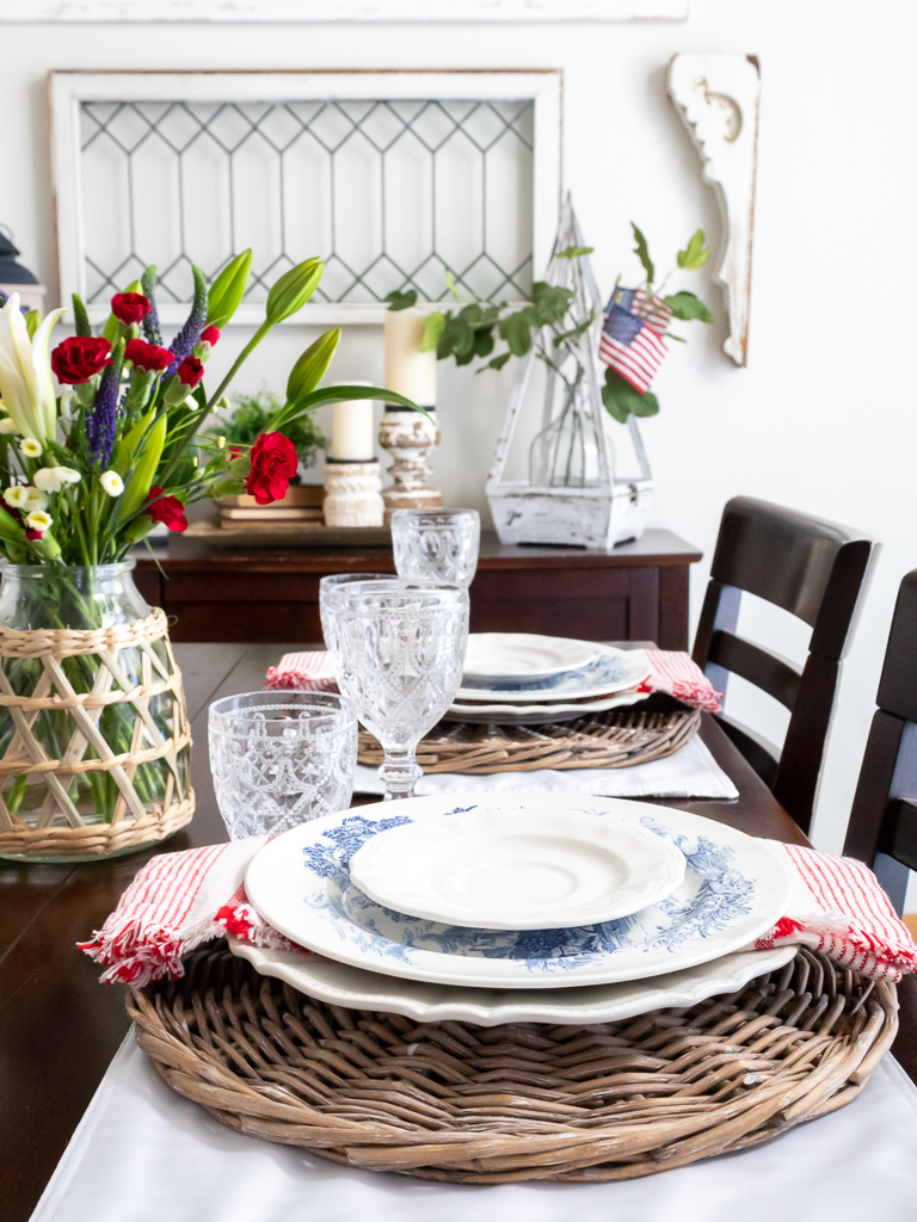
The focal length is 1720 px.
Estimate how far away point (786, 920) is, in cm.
83.1
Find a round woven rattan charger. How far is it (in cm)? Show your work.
Location: (514, 1072)
Endpoints: (159, 1072), (868, 1072)
Span in pixels = 868 − 159 = 709 px
Actual span ≈ 31.3 cm
Distance from the camera = focal length × actual span / span in pixels = 1720 × 31.3 / 709 = 75.9 cm
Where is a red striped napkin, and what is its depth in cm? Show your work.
Location: (660, 674)
Endpoints: (268, 671), (719, 693)
Span in pixels = √((719 − 268)² + (693 − 671)²) = 452 px
Actual span ≈ 38.5 cm
Distance from the camera = focal length × actual span / span in pixels = 1720 × 38.5 / 452 = 146.5 cm
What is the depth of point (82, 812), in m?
1.10
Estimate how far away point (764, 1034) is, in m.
0.79
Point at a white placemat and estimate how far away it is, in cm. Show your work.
Location: (596, 782)
Endpoints: (354, 785), (727, 778)
Span in pixels = √((727 − 354)² + (785 − 778)²) = 373 px
Actual span ≈ 26.8 cm
Distance from the camera = focal length × actual span / span in pixels = 1720 × 26.8 / 373 = 123.6 cm
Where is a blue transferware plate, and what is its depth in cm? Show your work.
Location: (517, 958)
Endpoints: (250, 900), (785, 907)
Span in pixels = √((785 − 250)² + (907 − 900)²) = 535 px
Actual span ≈ 26.5 cm
Distance from the camera = focal length × actual span / span in pixels = 1720 × 26.5 / 535 = 85.2 cm
